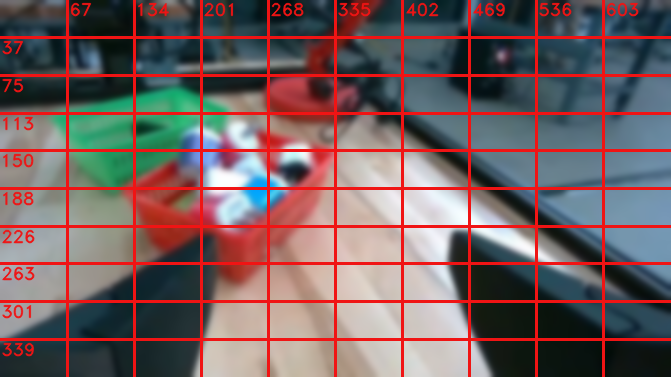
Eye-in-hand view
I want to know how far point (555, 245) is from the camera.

39 cm

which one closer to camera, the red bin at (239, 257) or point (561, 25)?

the red bin at (239, 257)

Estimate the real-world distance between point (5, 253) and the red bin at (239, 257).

20 cm

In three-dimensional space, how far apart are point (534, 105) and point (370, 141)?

318 cm

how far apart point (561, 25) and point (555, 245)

344 cm

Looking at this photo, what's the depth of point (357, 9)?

51 cm

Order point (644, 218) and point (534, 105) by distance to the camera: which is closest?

point (644, 218)

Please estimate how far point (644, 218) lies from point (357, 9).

208 cm

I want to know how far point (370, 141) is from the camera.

55 cm

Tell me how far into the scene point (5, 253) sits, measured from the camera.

31 cm

